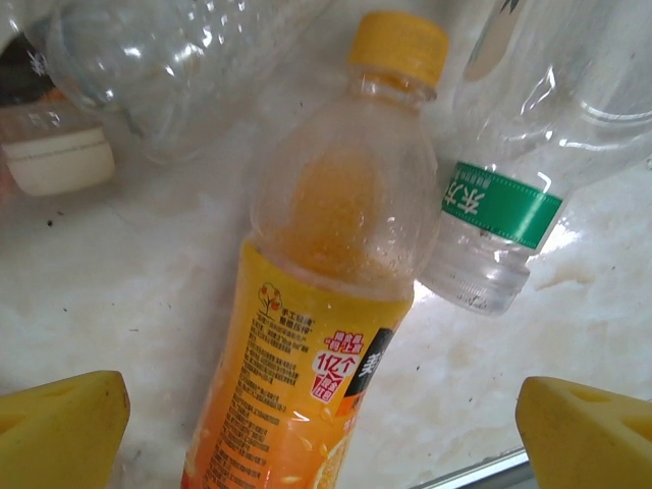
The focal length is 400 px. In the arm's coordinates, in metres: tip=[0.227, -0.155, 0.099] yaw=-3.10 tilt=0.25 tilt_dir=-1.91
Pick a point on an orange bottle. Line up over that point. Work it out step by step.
Orange bottle: at (326, 307)
Where the gripper would land: (313, 343)
Error right in the image ≈ 0.003 m
Error up in the image ≈ 0.012 m
Image right, in the arm's axes = (cos(yaw), sin(yaw)) = (cos(-3.10), sin(-3.10)) = (-0.999, -0.042)
Image up, in the arm's axes = (-sin(yaw), cos(yaw)) = (0.042, -0.999)
Move = error right × image right + error up × image up = 0.003 × (-0.999, -0.042) + 0.012 × (0.042, -0.999) = (-0.002, -0.012) m
New position = tip + move = (0.227, -0.155) + (-0.002, -0.012) = (0.225, -0.167) m
Length of the move = √((-0.002)² + (-0.012)²) = 0.012 m
Lined up already (within 0.02 m)? 0.012 < 0.02, so yes
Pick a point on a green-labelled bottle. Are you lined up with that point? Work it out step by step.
Green-labelled bottle: at (510, 204)
Where the gripper would land: (313, 343)
Error right in the image ≈ 0.066 m
Error up in the image ≈ 0.039 m
Image right, in the arm's axes = (cos(yaw), sin(yaw)) = (cos(-3.10), sin(-3.10)) = (-0.999, -0.042)
Image up, in the arm's axes = (-sin(yaw), cos(yaw)) = (0.042, -0.999)
Move = error right × image right + error up × image up = 0.066 × (-0.999, -0.042) + 0.039 × (0.042, -0.999) = (-0.064, -0.042) m
New position = tip + move = (0.227, -0.155) + (-0.064, -0.042) = (0.163, -0.197) m
Length of the move = √((-0.064)² + (-0.042)²) = 0.077 m
Lined up (within 0.02 m)? 0.077 ≥ 0.02, so no
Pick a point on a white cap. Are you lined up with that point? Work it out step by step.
White cap: at (56, 158)
Where the gripper would land: (313, 343)
Error right in the image ≈ -0.084 m
Error up in the image ≈ 0.055 m
Image right, in the arm's axes = (cos(yaw), sin(yaw)) = (cos(-3.10), sin(-3.10)) = (-0.999, -0.042)
Image up, in the arm's axes = (-sin(yaw), cos(yaw)) = (0.042, -0.999)
Move = error right × image right + error up × image up = -0.084 × (-0.999, -0.042) + 0.055 × (0.042, -0.999) = (0.086, -0.051) m
New position = tip + move = (0.227, -0.155) + (0.086, -0.051) = (0.313, -0.206) m
Length of the move = √(0.086² + (-0.051)²) = 0.100 m
Lined up (within 0.02 m)? 0.100 ≥ 0.02, so no
